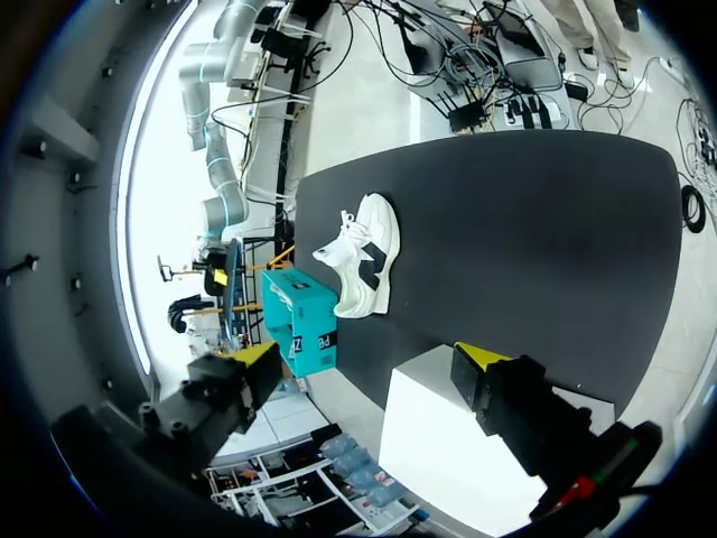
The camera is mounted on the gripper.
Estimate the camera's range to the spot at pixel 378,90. roughly 1630 millimeters
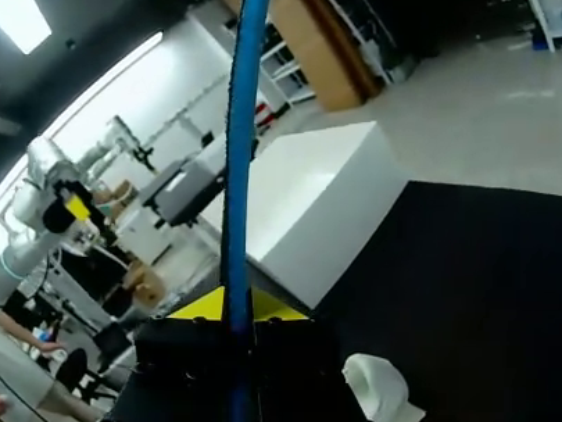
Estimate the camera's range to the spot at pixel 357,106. roughly 3162 millimeters
